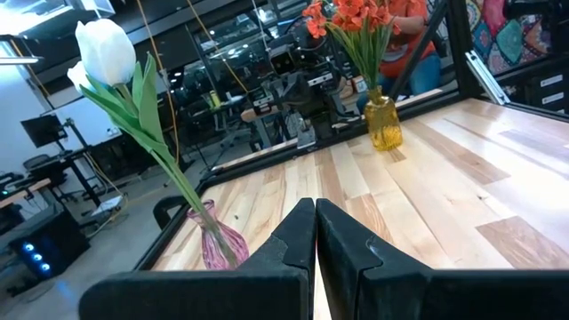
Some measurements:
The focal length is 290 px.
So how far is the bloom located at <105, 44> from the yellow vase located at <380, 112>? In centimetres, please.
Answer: around 48.9 centimetres
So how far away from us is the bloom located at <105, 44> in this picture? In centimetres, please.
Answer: around 20.6 centimetres
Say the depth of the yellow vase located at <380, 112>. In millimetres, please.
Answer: around 578 millimetres
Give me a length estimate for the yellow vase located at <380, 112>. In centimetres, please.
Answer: around 12.9 centimetres
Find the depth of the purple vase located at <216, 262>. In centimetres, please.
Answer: around 37.8 centimetres
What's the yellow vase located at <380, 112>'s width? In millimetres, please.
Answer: around 60 millimetres
